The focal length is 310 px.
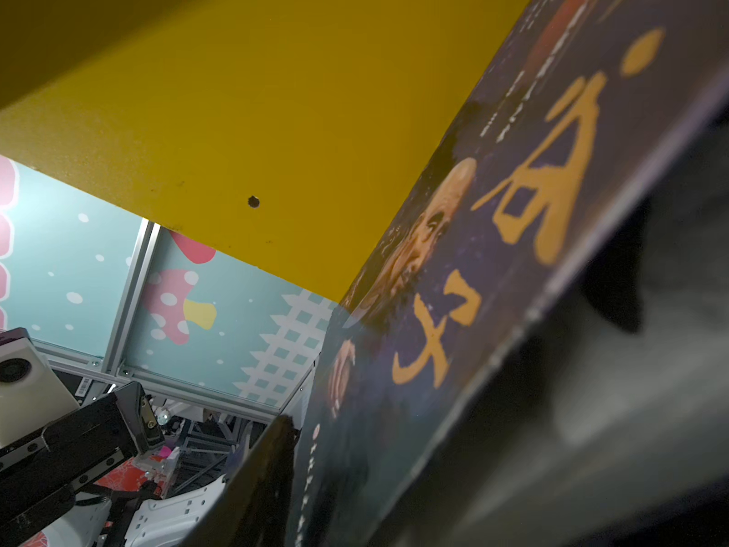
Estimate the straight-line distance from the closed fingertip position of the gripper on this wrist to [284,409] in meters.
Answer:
0.816

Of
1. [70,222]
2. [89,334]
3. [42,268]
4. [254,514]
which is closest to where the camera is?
[254,514]

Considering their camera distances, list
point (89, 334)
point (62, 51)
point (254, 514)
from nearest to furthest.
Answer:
point (254, 514) < point (62, 51) < point (89, 334)

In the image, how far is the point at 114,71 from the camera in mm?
125

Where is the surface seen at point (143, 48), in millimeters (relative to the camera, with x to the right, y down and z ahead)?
(-92, -88, 123)

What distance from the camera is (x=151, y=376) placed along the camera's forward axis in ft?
2.399

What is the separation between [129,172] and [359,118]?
0.116 meters

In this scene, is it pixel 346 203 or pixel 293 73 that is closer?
pixel 293 73

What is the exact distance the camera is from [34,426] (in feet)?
0.861

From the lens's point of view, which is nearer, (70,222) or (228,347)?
(70,222)

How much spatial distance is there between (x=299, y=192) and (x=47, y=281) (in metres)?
0.720

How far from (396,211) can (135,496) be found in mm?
664

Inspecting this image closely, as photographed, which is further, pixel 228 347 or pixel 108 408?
pixel 228 347

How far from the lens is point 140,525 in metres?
0.497

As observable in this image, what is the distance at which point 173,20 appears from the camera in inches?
4.68

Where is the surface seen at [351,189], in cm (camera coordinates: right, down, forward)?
(-0.7, -4.3, 16.3)

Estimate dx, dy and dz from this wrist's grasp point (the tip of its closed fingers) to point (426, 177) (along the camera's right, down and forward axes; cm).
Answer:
(3.3, -9.1, 5.2)

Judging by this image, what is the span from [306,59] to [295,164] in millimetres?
43

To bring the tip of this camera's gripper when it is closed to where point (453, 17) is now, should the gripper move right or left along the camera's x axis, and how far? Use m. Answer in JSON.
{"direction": "right", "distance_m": 0.041}

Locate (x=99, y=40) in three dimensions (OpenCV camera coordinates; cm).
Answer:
(-10.9, -8.9, 12.0)

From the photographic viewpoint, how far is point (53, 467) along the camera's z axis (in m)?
0.262

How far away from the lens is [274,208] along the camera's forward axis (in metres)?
0.165

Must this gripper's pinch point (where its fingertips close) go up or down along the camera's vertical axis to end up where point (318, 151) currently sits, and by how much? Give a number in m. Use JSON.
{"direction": "up", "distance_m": 0.104}

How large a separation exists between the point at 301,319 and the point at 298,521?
617 millimetres

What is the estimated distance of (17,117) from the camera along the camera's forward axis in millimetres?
130

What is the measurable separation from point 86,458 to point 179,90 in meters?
0.321

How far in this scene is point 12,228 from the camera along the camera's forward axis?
525 millimetres
